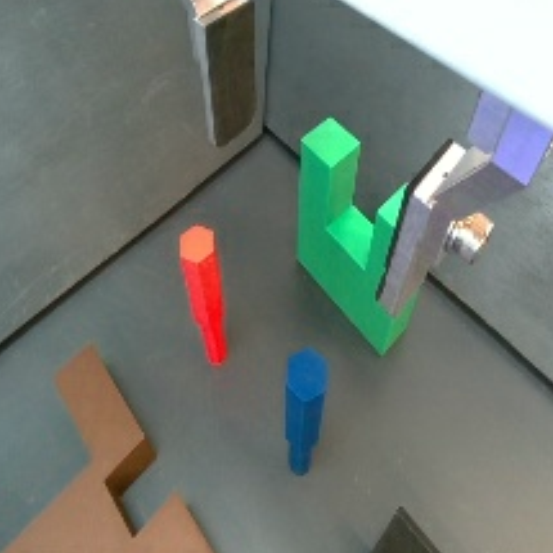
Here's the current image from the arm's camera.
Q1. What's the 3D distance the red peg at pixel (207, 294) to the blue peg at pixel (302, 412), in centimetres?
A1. 8.7

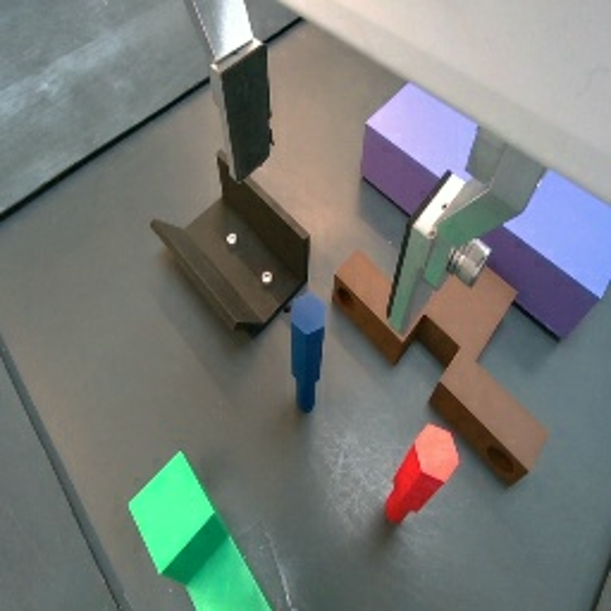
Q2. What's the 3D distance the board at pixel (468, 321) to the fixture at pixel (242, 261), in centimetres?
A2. 20.4

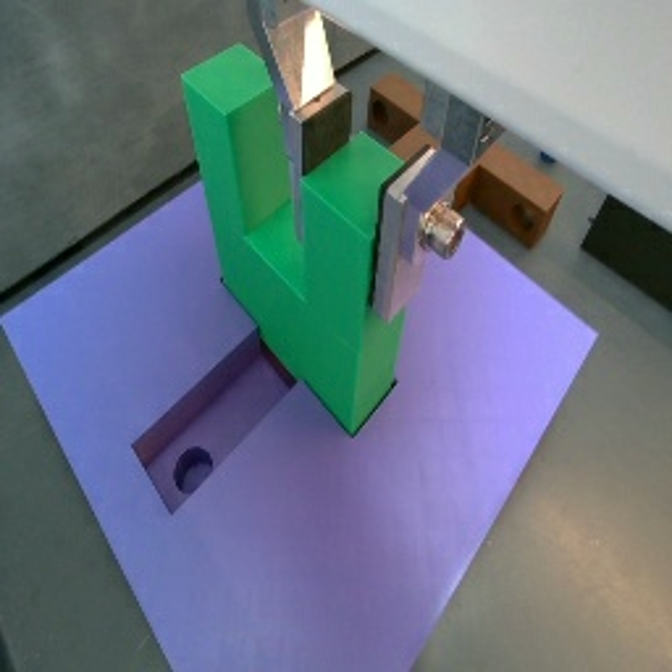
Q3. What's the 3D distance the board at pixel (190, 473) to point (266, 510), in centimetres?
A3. 5.9

